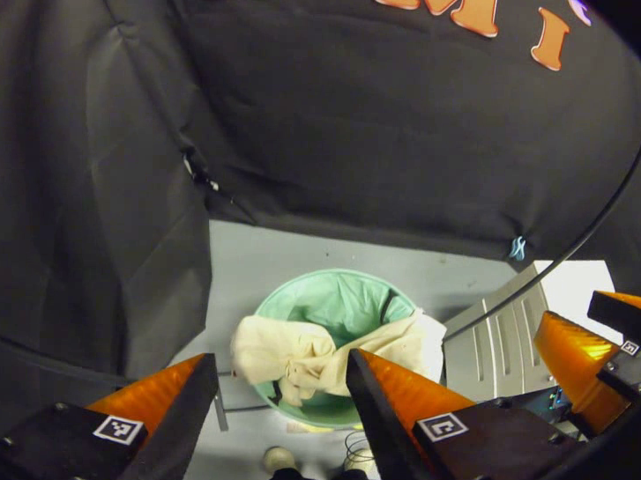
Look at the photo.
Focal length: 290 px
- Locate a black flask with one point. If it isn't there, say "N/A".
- N/A
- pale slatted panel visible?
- yes
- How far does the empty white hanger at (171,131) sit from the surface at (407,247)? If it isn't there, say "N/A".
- N/A
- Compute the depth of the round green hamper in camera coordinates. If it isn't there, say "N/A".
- 660 millimetres
